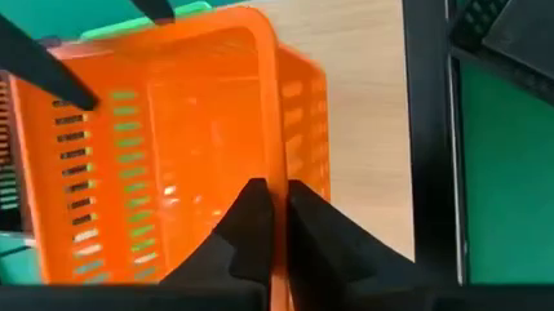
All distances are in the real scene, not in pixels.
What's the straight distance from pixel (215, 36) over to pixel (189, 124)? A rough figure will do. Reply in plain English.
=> Measured point to point, pixel (215, 36) and pixel (189, 124) are 0.08 meters apart.
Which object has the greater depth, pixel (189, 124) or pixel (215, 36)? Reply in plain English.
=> Given pixel (189, 124) and pixel (215, 36), the farther one from the lens is pixel (189, 124).
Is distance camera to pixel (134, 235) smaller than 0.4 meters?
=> yes
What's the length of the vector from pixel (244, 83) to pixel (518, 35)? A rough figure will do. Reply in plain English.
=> The segment joining pixel (244, 83) and pixel (518, 35) has a length of 0.20 meters.
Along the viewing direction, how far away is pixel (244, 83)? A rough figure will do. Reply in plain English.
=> Pixel (244, 83) appears at a camera distance of 0.17 meters.
